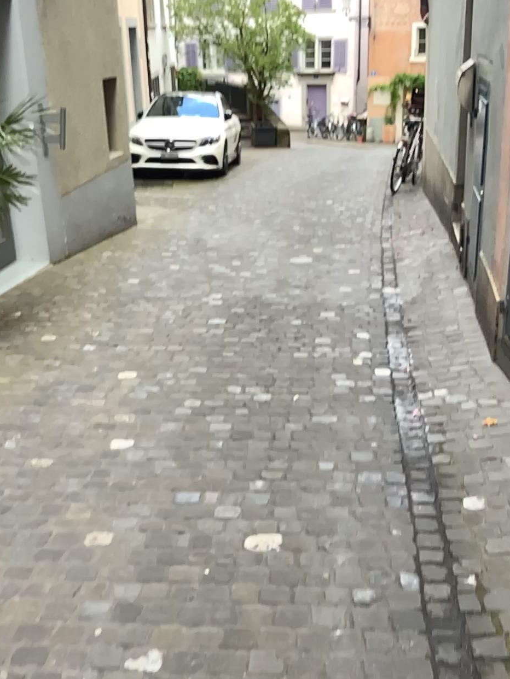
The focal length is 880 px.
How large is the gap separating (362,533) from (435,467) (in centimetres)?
59

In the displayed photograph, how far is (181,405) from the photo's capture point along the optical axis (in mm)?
4083

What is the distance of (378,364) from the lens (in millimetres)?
4570

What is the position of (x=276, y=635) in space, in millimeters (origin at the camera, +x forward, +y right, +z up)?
(2405, 58, -822)

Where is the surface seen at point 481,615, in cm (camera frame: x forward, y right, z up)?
(248, 65, -79)

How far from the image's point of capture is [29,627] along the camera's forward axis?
8.00 feet

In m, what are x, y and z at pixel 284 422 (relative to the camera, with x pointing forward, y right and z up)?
(3.90, 0.13, -0.37)

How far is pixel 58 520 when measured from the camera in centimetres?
304

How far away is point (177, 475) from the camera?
3.40 m

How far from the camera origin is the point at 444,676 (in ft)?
7.32

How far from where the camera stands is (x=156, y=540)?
2.91 metres

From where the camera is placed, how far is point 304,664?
228cm

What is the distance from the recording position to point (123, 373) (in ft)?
14.8
